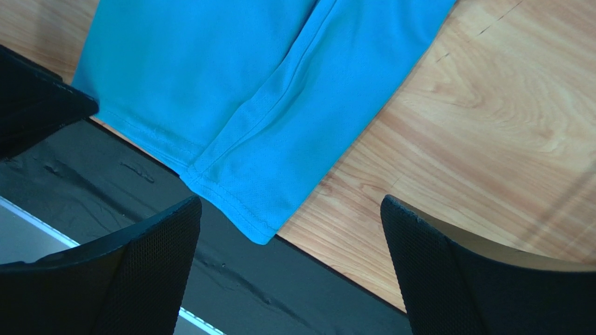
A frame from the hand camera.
(1) What's the fingertip-to-target distance if the target is the cloth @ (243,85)? Roughly is fine.
Solution: 0.11 m
